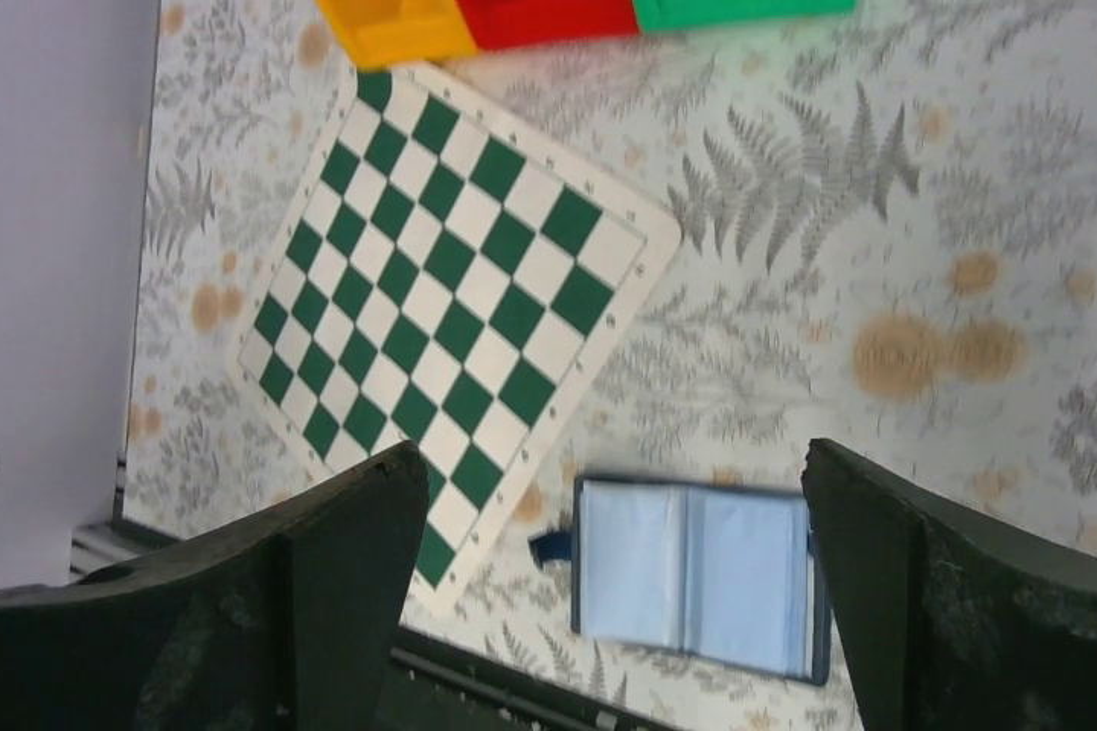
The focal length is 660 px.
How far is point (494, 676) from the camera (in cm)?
46.1
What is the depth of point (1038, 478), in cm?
31.4
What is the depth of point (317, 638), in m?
0.10
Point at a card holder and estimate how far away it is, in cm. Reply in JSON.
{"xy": [695, 567], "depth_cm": 38.0}
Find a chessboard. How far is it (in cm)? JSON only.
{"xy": [471, 258], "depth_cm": 47.3}
